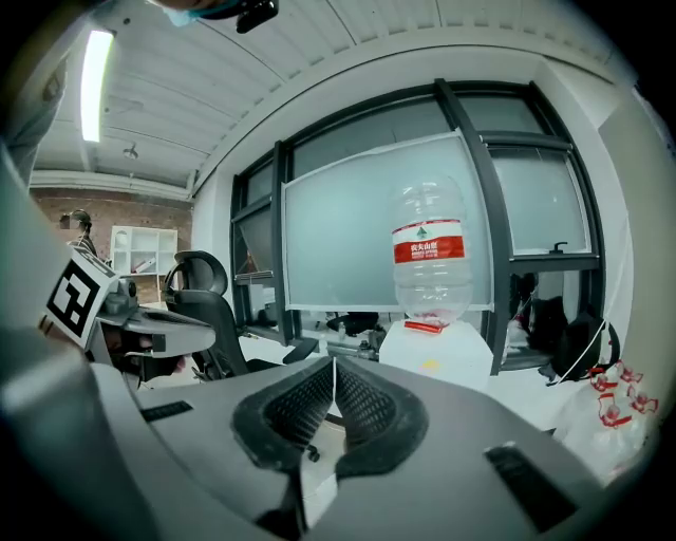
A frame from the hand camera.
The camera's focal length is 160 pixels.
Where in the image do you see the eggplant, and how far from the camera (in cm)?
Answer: Not in view.
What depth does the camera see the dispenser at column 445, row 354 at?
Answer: About 31.8 cm.
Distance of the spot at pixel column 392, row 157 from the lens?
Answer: About 94.8 cm.
